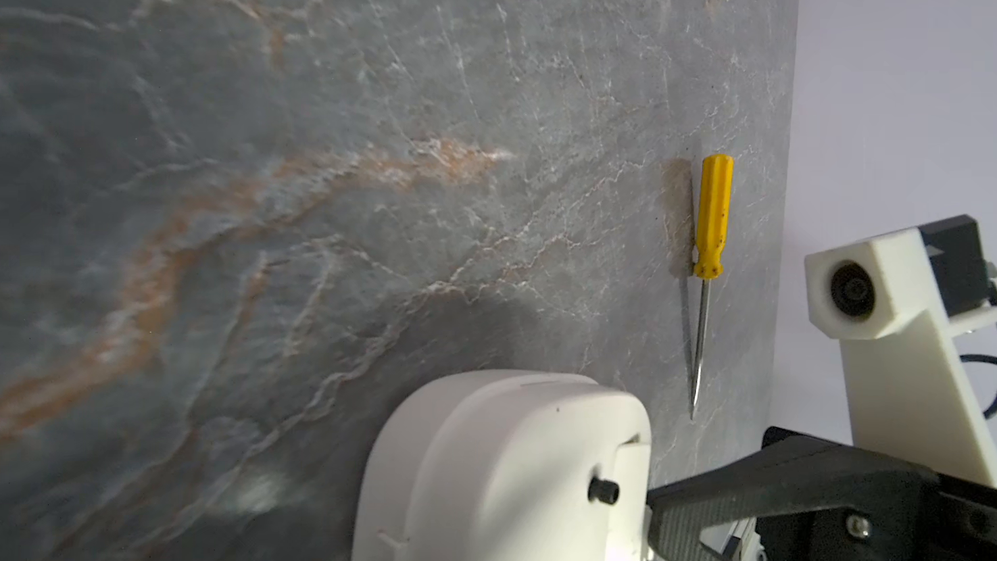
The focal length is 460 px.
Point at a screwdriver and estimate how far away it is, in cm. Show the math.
Position in the image: (716, 168)
Endpoints: (693, 419), (719, 153)
Apparent span = √((719 - 693)² + (419 - 153)²) = 267 px
Physical span ≈ 16.1 cm
Depth = focal length · physical span / apparent span = 460 · 16.1 / 267 = 27.7 cm
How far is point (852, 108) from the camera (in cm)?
50.3
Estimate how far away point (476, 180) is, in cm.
13.2
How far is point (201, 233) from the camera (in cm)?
8.0
